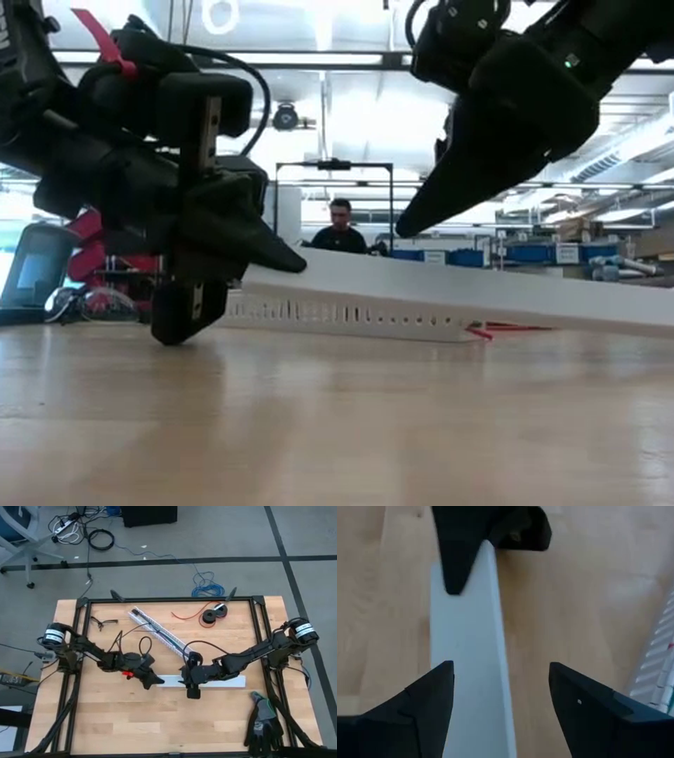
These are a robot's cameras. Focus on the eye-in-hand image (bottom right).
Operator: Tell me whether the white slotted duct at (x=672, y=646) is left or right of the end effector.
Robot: right
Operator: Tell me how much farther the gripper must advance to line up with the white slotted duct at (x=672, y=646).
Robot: 7.4 cm
